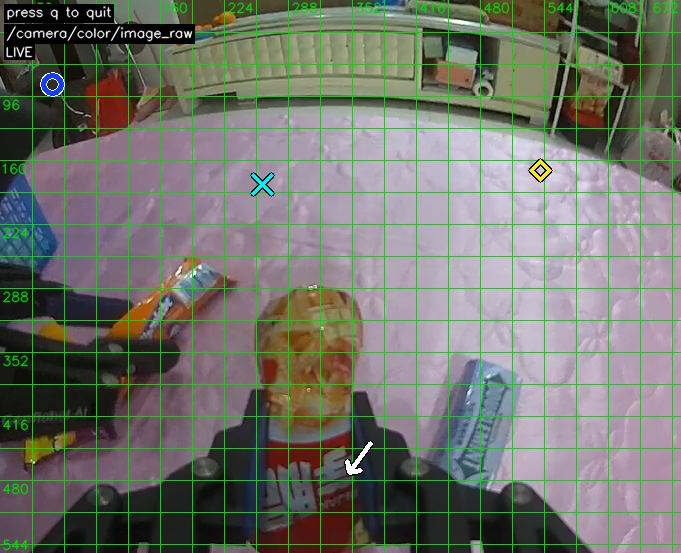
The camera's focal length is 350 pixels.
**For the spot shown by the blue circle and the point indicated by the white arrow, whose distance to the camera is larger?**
The farther one is the spot shown by the blue circle.

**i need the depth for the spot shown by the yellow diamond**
It's 27.5 centimetres away.

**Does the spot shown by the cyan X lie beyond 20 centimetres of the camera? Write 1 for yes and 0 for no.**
1

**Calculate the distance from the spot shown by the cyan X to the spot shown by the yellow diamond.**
It comes to 24.6 centimetres.

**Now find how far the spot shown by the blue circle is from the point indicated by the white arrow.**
They're about 426.8 centimetres apart.

